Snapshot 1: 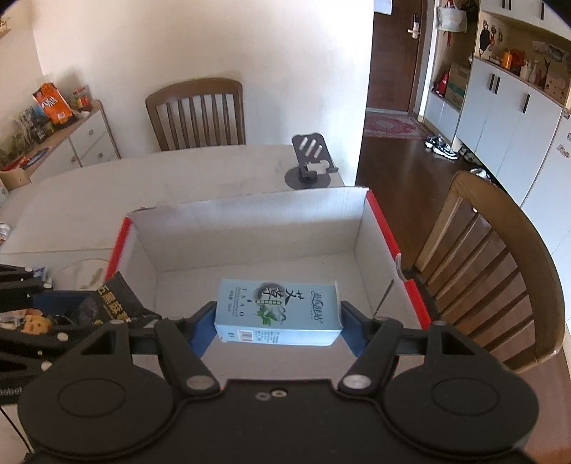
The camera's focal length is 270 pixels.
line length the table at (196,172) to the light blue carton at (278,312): 0.419 m
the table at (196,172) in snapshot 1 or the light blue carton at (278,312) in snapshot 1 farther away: The table
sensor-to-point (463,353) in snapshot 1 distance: 0.066 m
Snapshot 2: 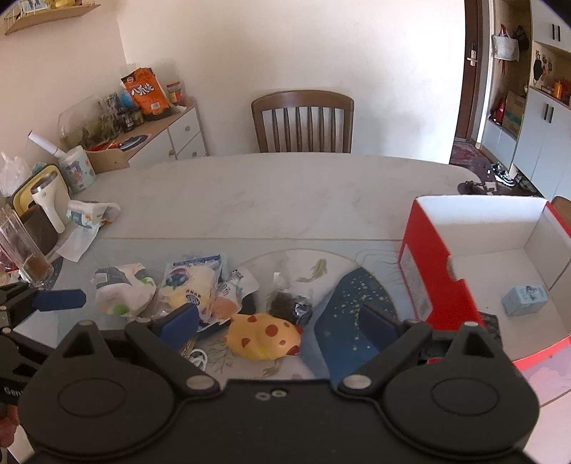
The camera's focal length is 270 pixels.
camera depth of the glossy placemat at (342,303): 0.294 m
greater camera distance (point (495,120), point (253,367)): Point (495,120)
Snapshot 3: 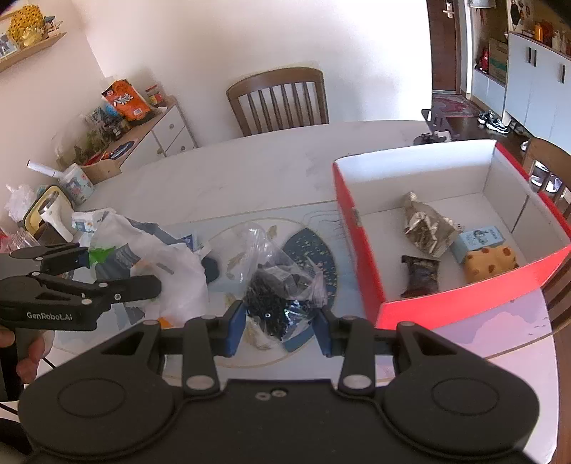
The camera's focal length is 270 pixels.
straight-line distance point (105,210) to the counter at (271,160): 0.384 m
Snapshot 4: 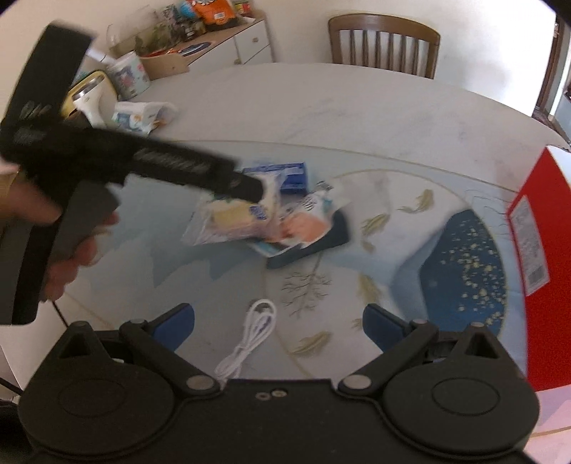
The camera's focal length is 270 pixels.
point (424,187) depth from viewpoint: 0.249 m
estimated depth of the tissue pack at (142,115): 0.331 m
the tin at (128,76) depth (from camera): 0.479 m
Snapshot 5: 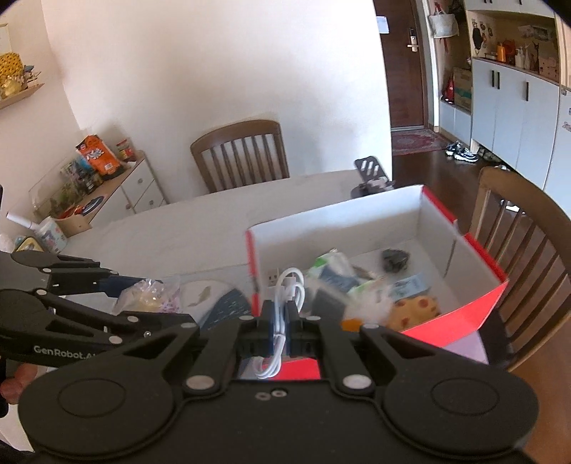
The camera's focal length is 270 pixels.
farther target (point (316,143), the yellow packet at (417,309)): Point (316,143)
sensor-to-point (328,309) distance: 0.274 m
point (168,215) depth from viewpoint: 0.611 m
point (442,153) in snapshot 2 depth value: 1.058 m
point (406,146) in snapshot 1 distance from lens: 1.870 m
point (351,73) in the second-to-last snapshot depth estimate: 0.409 m
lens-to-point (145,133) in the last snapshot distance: 1.048 m
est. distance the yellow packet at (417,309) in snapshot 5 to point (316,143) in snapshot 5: 1.049 m
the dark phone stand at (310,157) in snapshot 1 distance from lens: 0.392 m
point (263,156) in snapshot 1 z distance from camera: 0.495 m
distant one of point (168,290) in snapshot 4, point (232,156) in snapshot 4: Point (232,156) in snapshot 4
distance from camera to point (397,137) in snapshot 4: 0.296 m
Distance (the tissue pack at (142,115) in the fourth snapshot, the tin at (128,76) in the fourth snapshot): 0.316 m
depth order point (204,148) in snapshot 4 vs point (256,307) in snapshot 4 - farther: Point (204,148) in snapshot 4
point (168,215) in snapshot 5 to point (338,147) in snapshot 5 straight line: 0.875 m
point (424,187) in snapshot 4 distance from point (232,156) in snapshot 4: 0.228 m
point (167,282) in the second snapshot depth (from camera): 0.282 m
